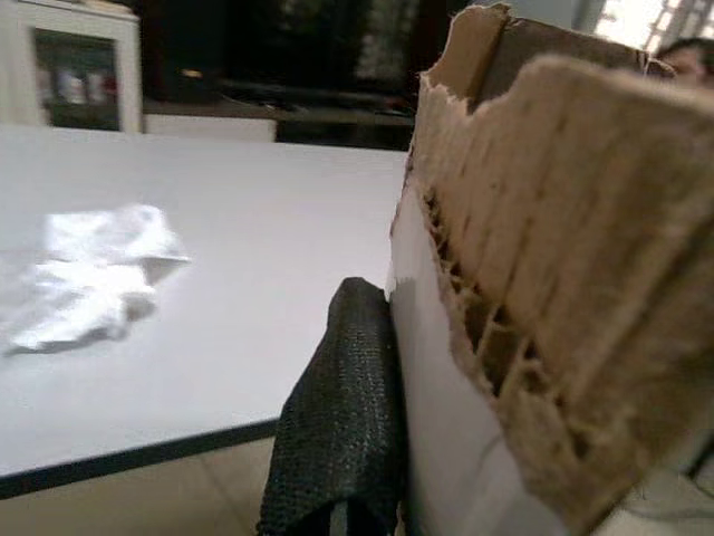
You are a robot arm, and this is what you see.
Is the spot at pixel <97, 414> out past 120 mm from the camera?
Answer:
Yes
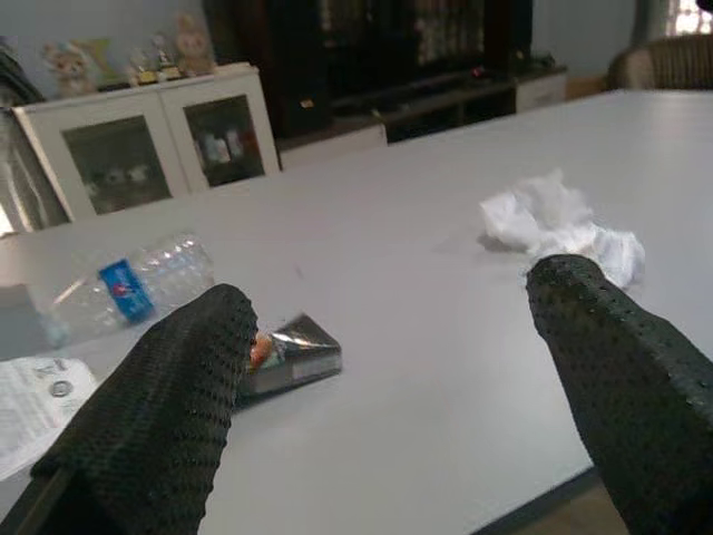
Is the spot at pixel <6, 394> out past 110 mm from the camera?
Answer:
Yes
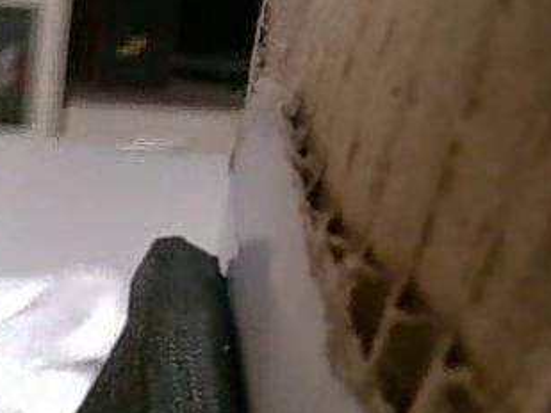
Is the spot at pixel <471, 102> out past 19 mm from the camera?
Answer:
Yes
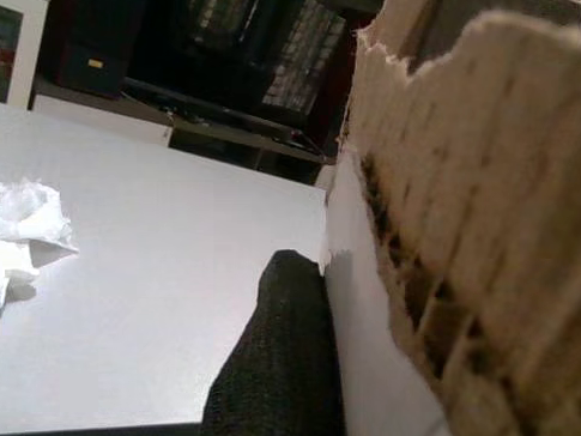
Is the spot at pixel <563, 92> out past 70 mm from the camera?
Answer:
No
